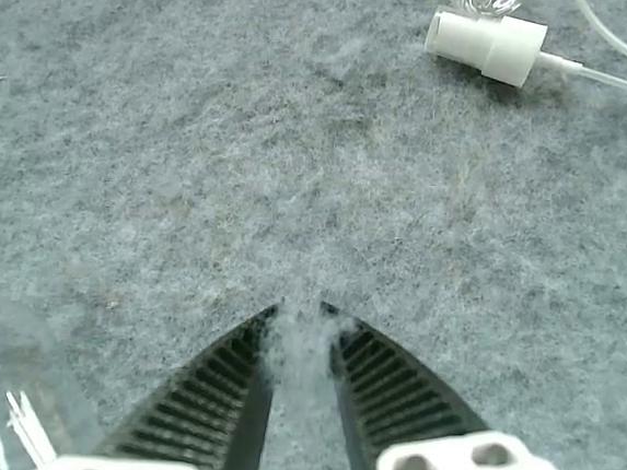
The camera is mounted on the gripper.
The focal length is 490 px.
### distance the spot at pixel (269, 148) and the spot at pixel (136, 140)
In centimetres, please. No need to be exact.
Around 5 centimetres.

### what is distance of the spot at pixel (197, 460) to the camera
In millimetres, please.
It's roughly 82 millimetres from the lens.

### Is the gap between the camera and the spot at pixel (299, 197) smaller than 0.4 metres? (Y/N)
Y.

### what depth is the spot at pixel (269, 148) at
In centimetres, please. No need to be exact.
Its depth is about 19 centimetres.

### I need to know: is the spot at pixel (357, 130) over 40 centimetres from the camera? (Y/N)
N.

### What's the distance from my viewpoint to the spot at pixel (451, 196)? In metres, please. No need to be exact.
The spot at pixel (451, 196) sits about 0.18 metres away.

